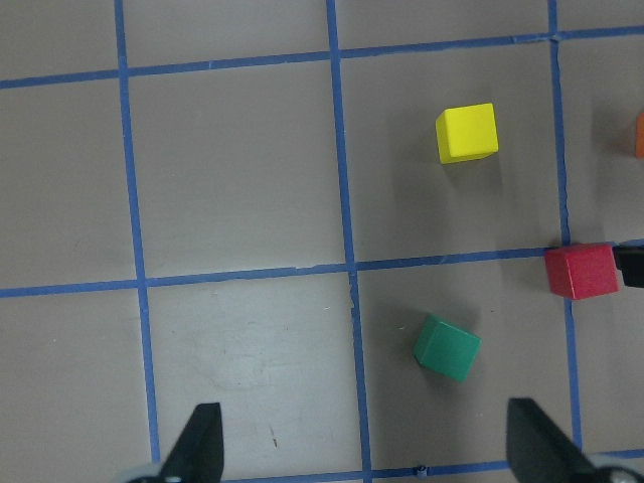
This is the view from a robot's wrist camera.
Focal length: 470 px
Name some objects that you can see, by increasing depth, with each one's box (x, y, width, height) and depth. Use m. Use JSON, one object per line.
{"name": "yellow cube", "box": [436, 103, 63, 61], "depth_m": 0.472}
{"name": "green cube", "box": [414, 314, 67, 67], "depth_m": 0.475}

